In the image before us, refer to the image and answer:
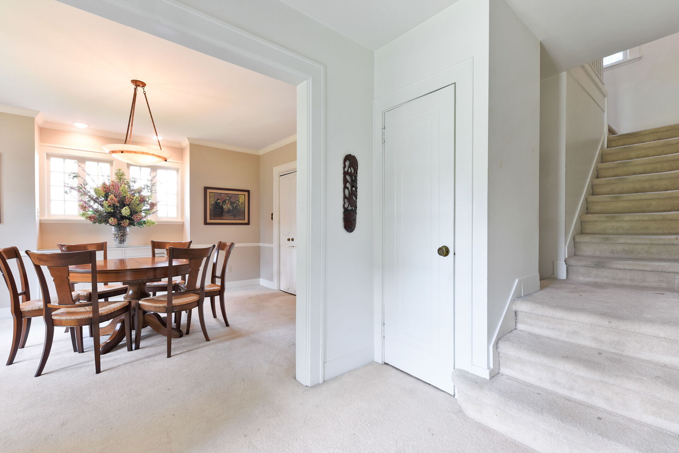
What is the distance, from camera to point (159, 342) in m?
3.01

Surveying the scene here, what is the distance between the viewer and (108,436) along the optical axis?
5.40 ft

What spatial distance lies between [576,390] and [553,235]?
1.85 meters

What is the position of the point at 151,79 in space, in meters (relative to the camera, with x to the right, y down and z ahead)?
(-1.93, -1.51, 3.09)

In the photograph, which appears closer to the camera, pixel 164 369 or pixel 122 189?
pixel 164 369

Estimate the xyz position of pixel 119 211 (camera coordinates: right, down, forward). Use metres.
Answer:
(-2.63, -0.18, 3.59)

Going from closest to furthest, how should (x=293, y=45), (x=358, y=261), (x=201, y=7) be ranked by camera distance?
(x=201, y=7)
(x=293, y=45)
(x=358, y=261)

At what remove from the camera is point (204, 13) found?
5.54ft

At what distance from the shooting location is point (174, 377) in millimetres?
2314

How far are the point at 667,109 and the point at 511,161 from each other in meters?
5.15

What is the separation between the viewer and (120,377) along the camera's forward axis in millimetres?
2299

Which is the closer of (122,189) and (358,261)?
(358,261)

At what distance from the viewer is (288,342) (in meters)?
3.00

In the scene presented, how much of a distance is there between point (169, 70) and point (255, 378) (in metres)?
2.92

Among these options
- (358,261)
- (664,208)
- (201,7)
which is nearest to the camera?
(201,7)

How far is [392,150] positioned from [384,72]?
0.68m

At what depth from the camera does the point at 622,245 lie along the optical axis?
2.95 metres

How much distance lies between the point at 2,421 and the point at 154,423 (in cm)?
90

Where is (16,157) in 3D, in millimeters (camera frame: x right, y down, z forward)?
(-4134, -886, 3854)

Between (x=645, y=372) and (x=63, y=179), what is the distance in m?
6.57

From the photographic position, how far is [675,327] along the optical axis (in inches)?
63.9

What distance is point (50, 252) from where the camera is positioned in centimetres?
420
